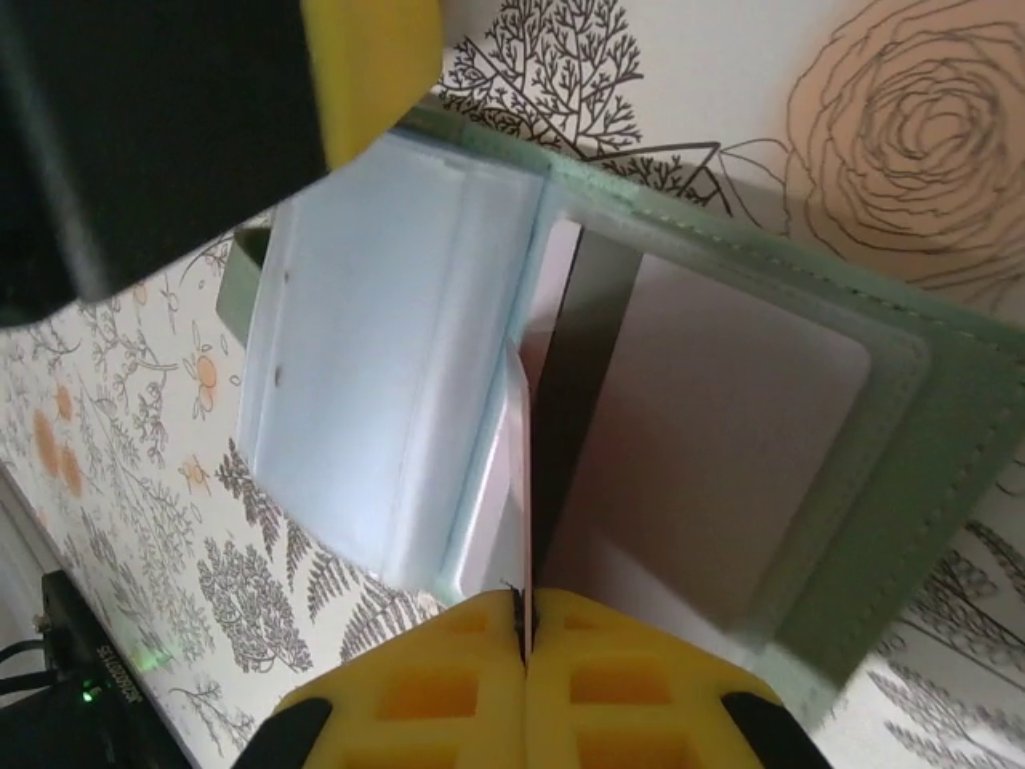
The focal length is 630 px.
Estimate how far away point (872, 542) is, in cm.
8.9
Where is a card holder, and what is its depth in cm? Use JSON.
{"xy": [859, 396], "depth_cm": 8.7}
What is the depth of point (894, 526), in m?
0.087
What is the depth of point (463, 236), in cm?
11.3
